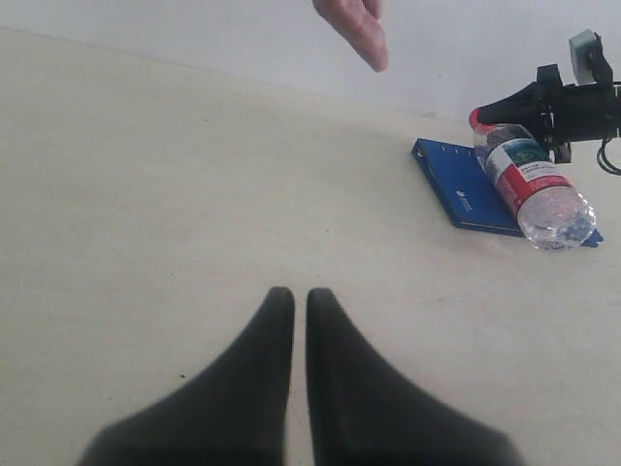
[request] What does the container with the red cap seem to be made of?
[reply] Clear plastic
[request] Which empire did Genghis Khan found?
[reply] The Mongol Empire
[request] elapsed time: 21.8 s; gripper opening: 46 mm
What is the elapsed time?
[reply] 21.8 s
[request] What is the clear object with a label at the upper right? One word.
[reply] Bottle
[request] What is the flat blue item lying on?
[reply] The flat blue item is lying on the pale table.
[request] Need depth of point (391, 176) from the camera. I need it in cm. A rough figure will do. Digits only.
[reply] 55
